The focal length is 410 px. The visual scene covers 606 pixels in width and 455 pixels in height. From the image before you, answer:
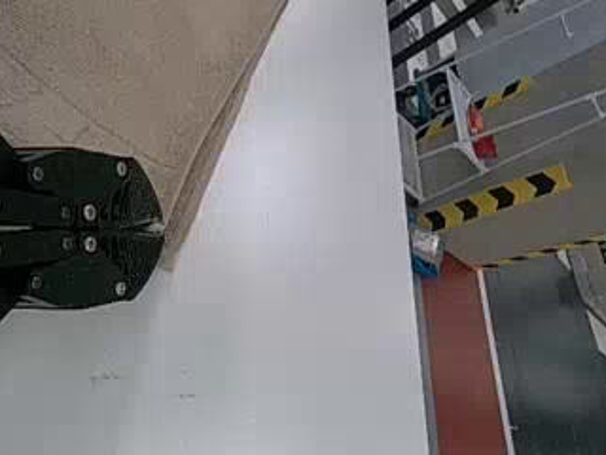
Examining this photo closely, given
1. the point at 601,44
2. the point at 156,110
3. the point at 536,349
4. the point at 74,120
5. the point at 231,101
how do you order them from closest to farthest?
the point at 74,120 < the point at 156,110 < the point at 231,101 < the point at 601,44 < the point at 536,349

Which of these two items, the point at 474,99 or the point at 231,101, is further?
the point at 474,99

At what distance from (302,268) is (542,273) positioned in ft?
16.186

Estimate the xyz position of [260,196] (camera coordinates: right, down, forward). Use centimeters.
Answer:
(-3.5, -2.6, 33.7)

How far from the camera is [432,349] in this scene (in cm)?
212.1

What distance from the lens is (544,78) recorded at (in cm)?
221.9

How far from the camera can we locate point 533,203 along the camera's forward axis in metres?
2.126

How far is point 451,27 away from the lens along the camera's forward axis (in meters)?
2.190

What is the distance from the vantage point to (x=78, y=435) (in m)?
0.189

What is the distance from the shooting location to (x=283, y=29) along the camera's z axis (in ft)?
1.473

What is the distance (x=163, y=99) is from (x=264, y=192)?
105mm

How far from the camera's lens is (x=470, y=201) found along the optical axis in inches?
88.26

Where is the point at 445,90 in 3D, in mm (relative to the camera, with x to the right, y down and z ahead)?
(937, -900, 2686)

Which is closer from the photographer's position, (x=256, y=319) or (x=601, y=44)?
(x=256, y=319)

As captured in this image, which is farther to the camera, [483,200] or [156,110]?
[483,200]

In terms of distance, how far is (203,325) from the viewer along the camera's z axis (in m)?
0.258

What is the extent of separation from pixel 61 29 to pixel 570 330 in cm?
558.1

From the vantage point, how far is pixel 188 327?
25.0 centimetres

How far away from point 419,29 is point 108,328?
4.331 metres

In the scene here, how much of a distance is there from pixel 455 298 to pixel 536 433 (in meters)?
1.236

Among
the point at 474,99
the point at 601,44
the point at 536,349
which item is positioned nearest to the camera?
the point at 601,44

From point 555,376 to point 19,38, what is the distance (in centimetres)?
439.5

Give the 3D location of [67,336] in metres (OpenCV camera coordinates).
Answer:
(-0.116, 0.054, 0.200)
